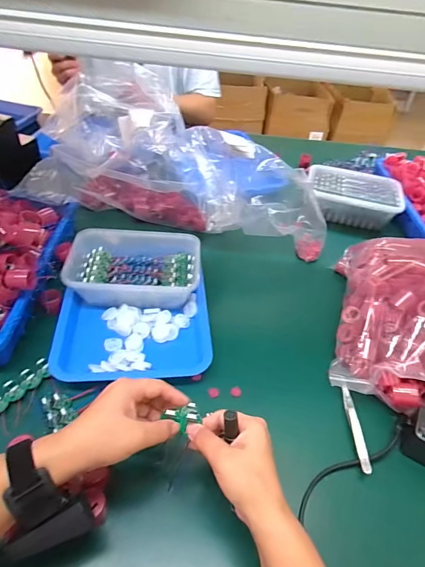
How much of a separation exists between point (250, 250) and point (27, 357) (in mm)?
471

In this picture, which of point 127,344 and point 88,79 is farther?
point 88,79

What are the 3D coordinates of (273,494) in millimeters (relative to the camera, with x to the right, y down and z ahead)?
(54, 187, 325)

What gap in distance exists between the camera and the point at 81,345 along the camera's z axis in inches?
22.51

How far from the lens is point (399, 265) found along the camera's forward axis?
0.571m

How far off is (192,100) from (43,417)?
42.69 inches

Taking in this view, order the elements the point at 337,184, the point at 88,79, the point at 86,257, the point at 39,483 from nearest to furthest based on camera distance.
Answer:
the point at 39,483, the point at 86,257, the point at 88,79, the point at 337,184

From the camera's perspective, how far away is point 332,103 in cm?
247.7

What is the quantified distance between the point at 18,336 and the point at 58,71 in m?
0.767

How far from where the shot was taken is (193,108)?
1.230 meters

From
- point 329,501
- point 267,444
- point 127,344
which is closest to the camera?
point 267,444

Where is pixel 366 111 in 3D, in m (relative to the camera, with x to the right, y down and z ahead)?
(1.017, -1.139, 2.427)

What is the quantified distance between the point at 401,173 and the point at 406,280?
1.472 ft

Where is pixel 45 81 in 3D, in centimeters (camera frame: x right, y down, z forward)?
(-52.1, -62.6, 114.1)

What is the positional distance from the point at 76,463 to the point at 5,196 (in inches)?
20.67

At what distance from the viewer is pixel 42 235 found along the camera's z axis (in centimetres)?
61.8

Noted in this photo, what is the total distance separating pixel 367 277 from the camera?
586 mm

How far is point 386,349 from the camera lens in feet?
1.662

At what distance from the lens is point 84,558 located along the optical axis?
14.47 inches

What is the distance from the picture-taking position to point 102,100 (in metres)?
0.738

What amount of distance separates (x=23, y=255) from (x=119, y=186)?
1.140ft

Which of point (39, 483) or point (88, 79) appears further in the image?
point (88, 79)

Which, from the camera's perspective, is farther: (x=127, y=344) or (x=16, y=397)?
(x=127, y=344)
